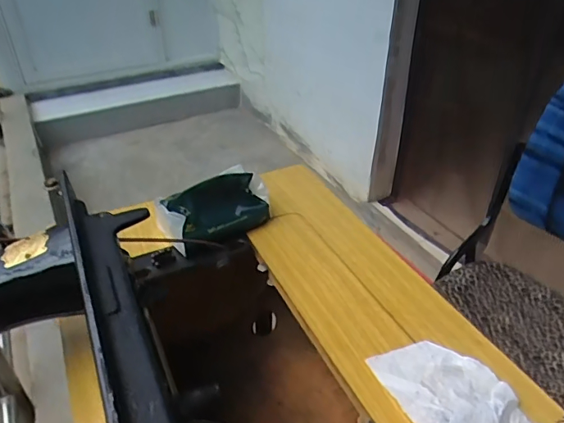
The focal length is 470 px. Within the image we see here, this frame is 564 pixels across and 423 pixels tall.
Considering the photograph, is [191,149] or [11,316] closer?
[11,316]

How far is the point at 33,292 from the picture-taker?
43.0 cm

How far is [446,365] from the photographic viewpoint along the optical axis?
1.614ft

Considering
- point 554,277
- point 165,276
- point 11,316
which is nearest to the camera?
point 11,316

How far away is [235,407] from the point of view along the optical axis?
26.47 inches

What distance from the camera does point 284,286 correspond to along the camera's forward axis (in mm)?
598

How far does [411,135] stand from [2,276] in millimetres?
1486

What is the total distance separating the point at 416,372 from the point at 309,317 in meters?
0.134

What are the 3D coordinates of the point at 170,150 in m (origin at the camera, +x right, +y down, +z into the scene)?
(-0.518, -0.285, 2.180)

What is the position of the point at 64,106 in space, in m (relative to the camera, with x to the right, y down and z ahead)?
(-1.134, -0.545, 2.437)

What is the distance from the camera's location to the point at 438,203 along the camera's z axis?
1.932 metres

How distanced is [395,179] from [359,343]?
1414mm

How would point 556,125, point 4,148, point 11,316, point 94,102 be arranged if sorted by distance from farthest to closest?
point 94,102
point 4,148
point 556,125
point 11,316

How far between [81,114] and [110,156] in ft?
1.428

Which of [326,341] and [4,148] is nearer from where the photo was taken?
[326,341]

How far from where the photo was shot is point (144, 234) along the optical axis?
0.668 metres

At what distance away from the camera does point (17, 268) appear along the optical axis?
0.426 meters

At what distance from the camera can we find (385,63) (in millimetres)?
1608

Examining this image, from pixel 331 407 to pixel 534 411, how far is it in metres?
0.261

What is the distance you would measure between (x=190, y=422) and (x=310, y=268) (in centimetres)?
33.9

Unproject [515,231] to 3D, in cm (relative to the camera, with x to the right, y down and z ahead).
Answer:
(72.2, 6.2, 144.8)

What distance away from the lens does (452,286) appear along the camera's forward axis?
992mm
